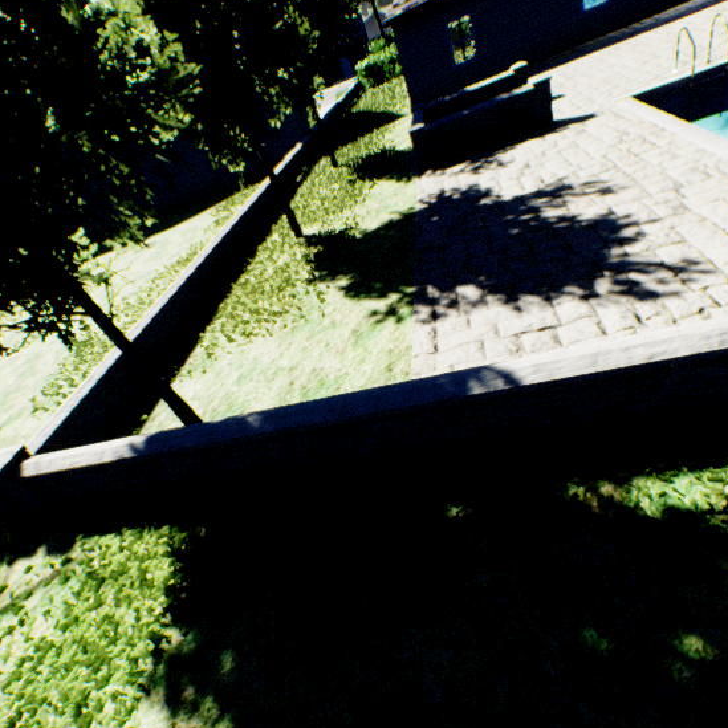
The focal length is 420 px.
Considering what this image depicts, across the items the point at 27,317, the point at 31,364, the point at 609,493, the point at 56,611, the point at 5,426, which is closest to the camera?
the point at 609,493

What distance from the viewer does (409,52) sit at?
735 inches

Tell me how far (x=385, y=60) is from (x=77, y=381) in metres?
35.7

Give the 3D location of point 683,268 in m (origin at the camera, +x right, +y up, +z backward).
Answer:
(3.81, 1.12, -5.17)

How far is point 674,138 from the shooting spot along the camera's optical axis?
806 centimetres

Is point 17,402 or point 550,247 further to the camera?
point 17,402

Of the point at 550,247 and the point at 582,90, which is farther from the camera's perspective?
the point at 582,90

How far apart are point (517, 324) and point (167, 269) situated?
1223 cm

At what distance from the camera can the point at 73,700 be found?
11.5 feet

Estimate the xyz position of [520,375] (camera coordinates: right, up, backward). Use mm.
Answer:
(1311, -109, -3577)

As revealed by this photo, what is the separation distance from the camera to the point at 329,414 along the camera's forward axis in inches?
160

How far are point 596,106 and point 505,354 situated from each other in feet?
32.0

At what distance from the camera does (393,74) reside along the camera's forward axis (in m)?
35.0

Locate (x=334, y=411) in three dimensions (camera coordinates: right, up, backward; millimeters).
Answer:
(-283, -468, -4061)

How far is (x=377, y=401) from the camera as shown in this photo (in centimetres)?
395

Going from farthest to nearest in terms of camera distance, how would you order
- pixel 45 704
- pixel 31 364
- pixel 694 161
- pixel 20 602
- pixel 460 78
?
pixel 460 78, pixel 31 364, pixel 694 161, pixel 20 602, pixel 45 704

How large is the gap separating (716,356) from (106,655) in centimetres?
568

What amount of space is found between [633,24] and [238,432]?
73.9ft

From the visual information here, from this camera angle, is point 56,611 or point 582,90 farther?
point 582,90

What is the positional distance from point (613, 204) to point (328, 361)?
519cm

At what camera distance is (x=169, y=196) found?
926 inches

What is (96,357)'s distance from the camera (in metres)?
9.62

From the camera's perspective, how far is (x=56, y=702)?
3.53 metres
